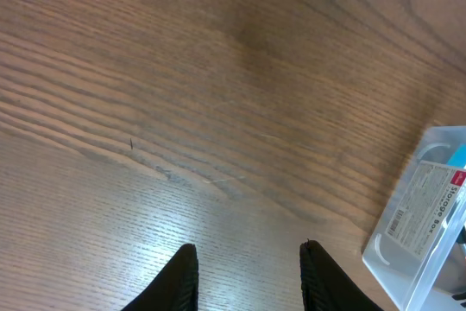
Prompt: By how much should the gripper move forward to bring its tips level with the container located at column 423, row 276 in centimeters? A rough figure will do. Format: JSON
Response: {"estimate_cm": 8}

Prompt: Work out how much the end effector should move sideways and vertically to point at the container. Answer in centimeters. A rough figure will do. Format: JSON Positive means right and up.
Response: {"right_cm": 12, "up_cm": -10}

